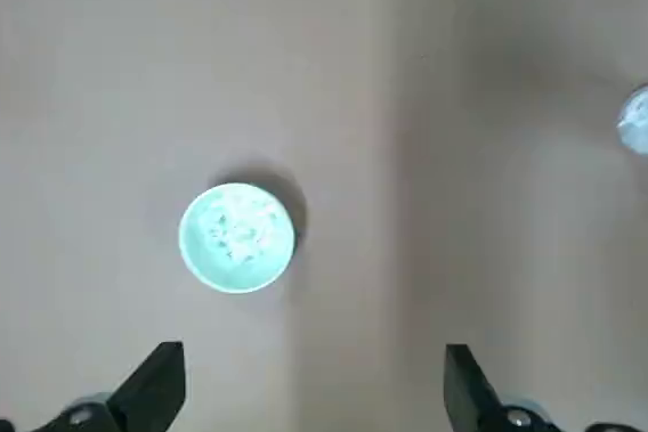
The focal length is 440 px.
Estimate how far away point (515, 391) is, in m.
0.620
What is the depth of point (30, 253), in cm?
57.9
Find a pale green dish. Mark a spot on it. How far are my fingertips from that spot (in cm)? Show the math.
Where the fingertips would meet: at (317, 350), depth ≈ 15.6 cm
Pale green dish: at (236, 229), depth ≈ 57.1 cm
Ahead = object depth − fingertip depth = 57.1 − 15.6 = 41.5 cm
Right of the fingertips ≈ -12.6 cm
Down from the fingertips ≈ -2.1 cm
Straight-line distance = √(ahead² + right² + down²) = √(41.5² + (-12.6)² + (-2.1)²) = 43.4 cm
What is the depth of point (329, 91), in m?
0.553
